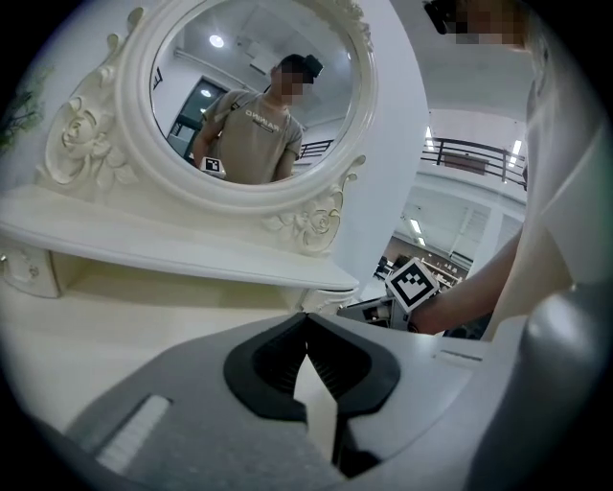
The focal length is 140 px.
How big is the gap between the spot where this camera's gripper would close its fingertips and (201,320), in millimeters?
180

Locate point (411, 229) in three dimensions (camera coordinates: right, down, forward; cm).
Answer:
(314.8, -40.1, 376.5)

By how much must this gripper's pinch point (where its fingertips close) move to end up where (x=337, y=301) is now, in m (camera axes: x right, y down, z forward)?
(0.066, 0.085, 0.214)

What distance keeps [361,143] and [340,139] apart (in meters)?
0.064

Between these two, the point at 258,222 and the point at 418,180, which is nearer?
the point at 258,222

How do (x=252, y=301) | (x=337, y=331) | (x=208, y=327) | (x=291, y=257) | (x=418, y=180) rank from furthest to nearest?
(x=418, y=180)
(x=291, y=257)
(x=252, y=301)
(x=208, y=327)
(x=337, y=331)

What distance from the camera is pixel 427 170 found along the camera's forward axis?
2.098 meters

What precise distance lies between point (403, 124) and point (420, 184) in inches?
101.82

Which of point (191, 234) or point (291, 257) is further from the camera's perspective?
point (291, 257)

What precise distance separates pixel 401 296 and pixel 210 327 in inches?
11.59

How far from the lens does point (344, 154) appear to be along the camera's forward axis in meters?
0.326

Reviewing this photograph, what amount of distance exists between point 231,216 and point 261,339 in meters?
0.234

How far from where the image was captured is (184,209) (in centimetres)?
19.1

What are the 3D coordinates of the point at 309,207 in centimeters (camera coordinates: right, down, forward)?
(0.9, -8.5, 34.0)

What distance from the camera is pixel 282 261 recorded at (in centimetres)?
28.0

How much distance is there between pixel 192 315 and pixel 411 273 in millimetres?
346

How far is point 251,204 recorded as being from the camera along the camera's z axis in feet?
0.811

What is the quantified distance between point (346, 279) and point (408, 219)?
4.448m

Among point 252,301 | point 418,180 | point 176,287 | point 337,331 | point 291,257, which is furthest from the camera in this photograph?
point 418,180

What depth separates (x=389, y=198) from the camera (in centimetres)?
62.3

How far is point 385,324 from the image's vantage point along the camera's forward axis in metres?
0.223

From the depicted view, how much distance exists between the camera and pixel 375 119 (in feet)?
1.183

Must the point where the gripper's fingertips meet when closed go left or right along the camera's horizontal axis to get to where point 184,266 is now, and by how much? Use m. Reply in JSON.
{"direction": "left", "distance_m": 0.143}

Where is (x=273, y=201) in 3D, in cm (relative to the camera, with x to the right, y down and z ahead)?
(-6.3, -8.0, 26.9)

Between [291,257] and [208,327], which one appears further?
[291,257]

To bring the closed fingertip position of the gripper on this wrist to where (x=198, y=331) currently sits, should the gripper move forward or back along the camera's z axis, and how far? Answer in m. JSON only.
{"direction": "forward", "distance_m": 0.041}

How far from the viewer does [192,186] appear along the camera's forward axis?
0.178m
